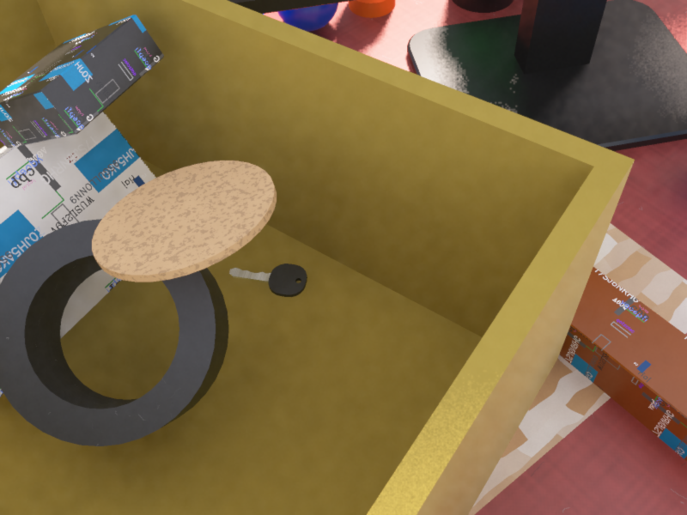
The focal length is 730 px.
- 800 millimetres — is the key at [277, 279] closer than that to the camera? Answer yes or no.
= yes
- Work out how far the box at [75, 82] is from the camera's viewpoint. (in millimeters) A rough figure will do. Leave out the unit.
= 362
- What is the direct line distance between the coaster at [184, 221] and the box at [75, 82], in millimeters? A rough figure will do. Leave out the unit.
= 92
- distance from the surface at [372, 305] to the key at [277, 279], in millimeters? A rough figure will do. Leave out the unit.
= 65
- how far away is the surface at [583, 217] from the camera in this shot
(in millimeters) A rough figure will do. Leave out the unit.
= 290
